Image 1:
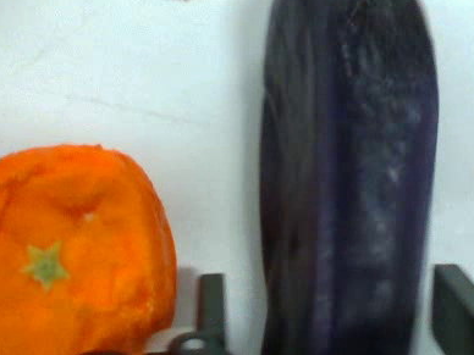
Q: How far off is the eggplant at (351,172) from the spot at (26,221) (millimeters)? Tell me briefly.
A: 73 mm or so.
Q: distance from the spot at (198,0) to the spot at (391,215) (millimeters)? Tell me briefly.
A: Roughly 80 mm.
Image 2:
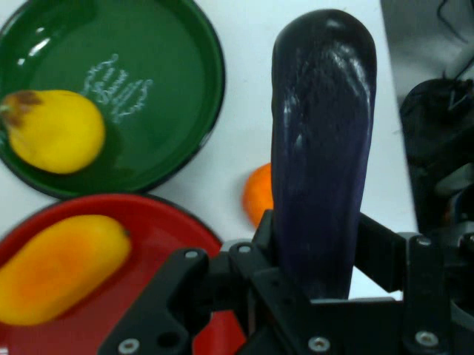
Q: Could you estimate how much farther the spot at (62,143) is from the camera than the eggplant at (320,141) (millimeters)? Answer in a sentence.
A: It's 193 mm deeper.
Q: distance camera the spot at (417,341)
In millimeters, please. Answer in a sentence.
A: It's roughly 93 mm from the lens.
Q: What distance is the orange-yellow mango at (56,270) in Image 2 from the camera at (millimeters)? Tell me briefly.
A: Estimated at 349 mm.
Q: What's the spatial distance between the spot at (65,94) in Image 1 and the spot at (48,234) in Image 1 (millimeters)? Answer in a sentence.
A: I'd say 53 mm.
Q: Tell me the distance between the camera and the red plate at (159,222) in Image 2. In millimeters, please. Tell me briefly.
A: 373 mm, roughly.
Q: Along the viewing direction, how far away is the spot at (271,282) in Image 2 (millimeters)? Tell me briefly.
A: Roughly 119 mm.
